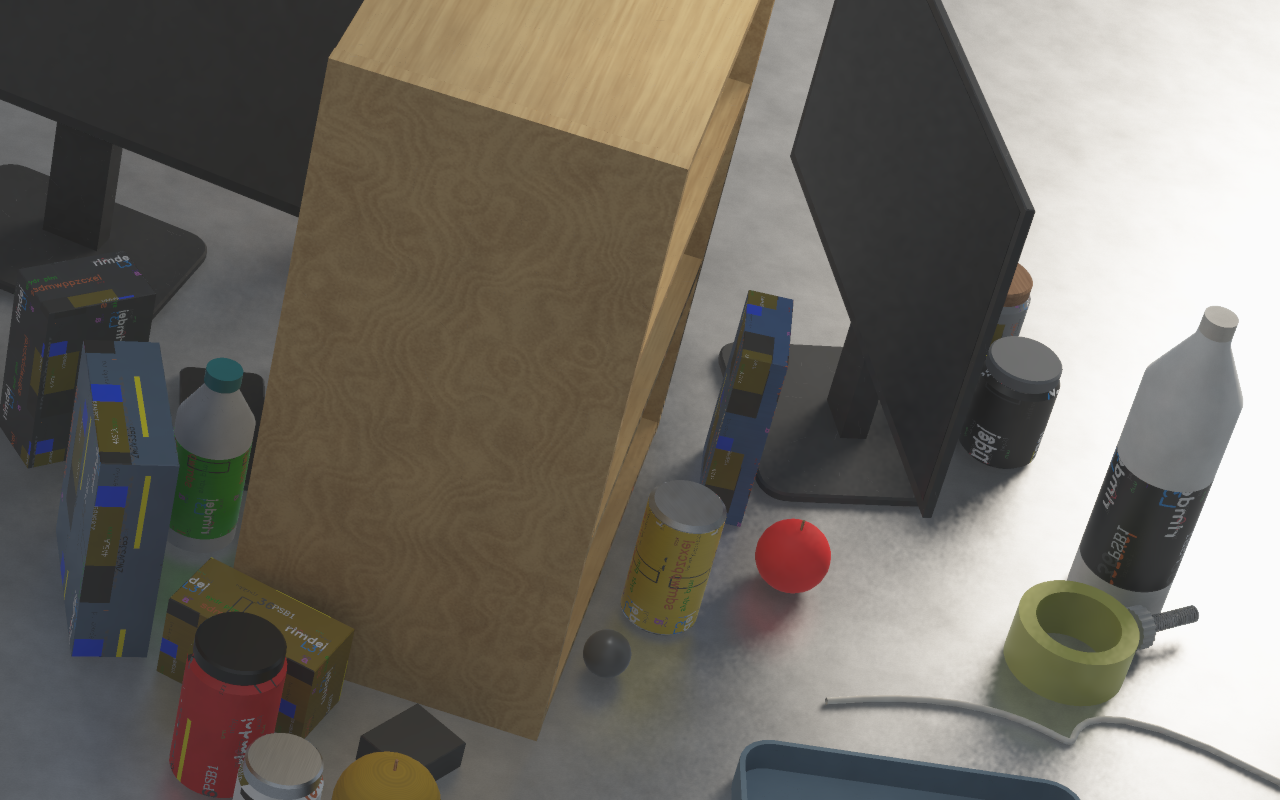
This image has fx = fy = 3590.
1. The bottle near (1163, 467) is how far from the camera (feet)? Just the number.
10.0
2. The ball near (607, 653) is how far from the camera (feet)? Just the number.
9.6
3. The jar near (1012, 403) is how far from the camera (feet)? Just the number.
10.6
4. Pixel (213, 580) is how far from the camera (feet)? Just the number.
9.3
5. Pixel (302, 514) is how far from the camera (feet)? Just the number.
9.2
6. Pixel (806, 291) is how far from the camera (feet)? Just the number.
11.3
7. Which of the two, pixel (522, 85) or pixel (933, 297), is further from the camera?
pixel (933, 297)
